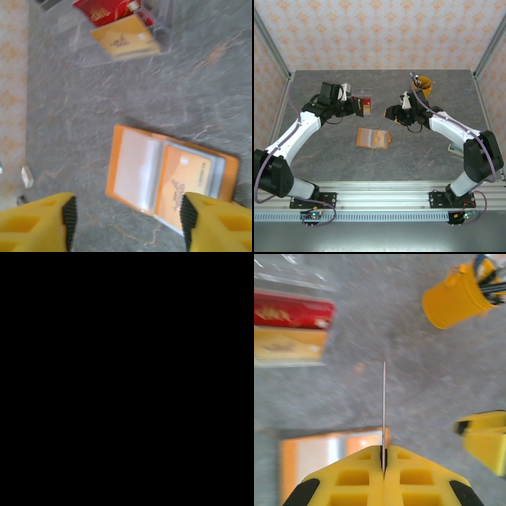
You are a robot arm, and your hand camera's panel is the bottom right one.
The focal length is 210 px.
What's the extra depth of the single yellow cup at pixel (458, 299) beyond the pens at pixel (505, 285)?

Approx. 6.0 cm

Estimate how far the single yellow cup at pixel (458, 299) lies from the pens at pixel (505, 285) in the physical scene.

Approx. 7.8 cm

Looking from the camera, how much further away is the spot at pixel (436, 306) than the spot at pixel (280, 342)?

Approx. 17.9 cm

